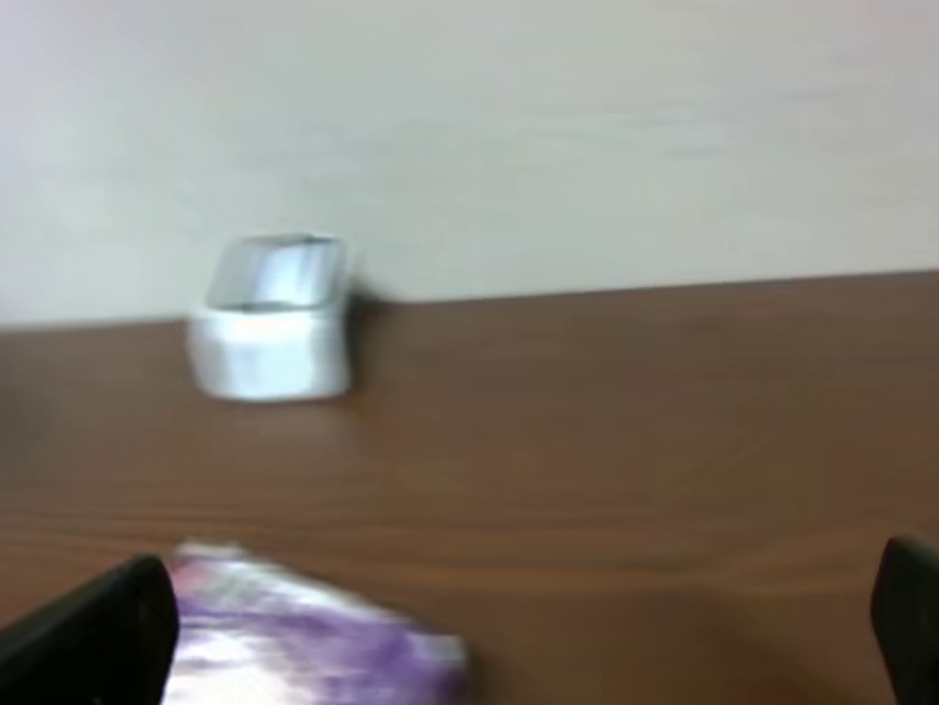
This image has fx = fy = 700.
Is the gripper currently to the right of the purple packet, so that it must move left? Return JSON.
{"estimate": true}
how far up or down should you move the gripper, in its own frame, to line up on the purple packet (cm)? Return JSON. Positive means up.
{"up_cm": -11.7}
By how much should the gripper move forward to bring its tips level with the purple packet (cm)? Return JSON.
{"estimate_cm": 9.2}
